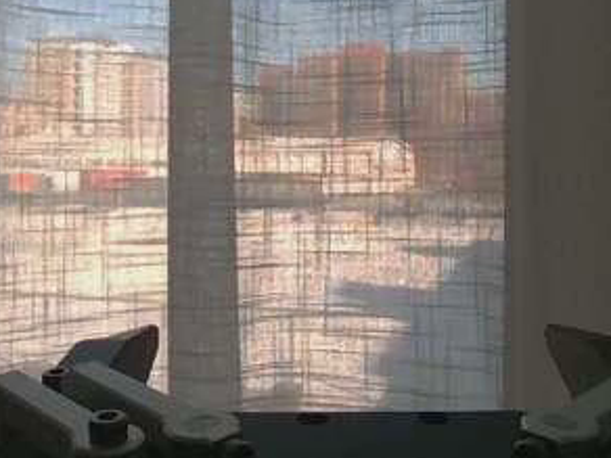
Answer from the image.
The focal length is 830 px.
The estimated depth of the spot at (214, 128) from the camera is 2.12 m.
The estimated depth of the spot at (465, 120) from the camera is 1.95 m.
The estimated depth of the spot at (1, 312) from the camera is 2.22 m.
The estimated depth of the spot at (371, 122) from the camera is 2.03 m.
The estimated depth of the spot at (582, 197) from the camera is 1.84 m.
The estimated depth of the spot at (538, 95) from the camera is 1.87 m.
